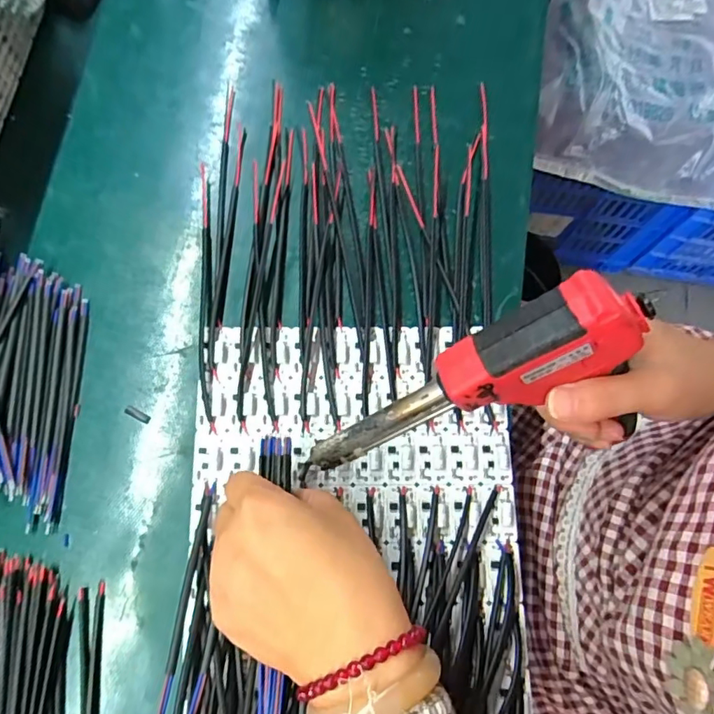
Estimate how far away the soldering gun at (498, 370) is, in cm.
26.4
